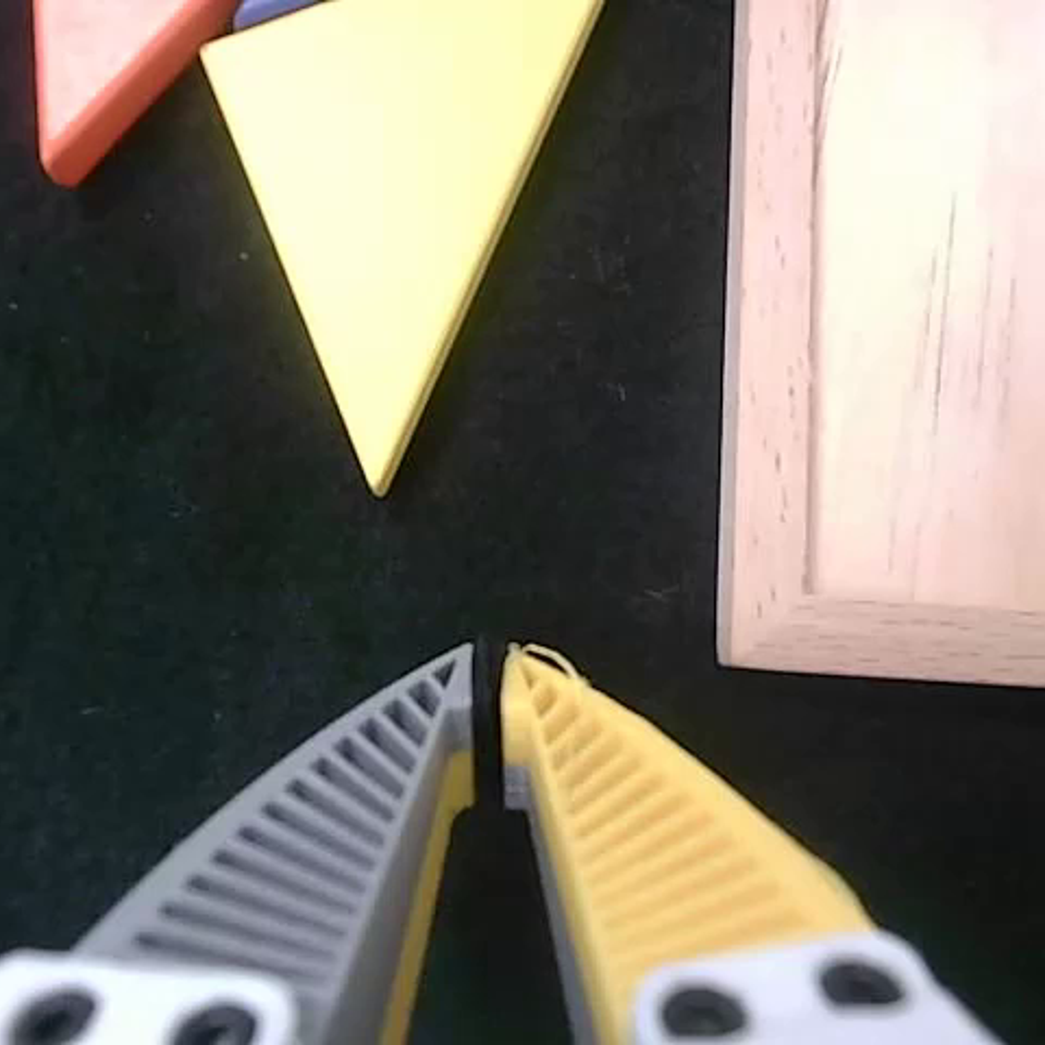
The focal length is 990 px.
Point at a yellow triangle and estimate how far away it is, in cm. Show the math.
Location: (408, 183)
Opposite edges: (229, 132), (493, 249)
Size in the image = √((493 − 229)² + (249 − 132)²) = 289 px
Real size ≈ 4.2 cm
Distance from the camera = focal length × real size ÷ size in the image = 990 × 4.2 ÷ 289 = 14.4 cm
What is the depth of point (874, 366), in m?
0.143
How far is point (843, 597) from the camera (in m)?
0.138
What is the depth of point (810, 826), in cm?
13.6
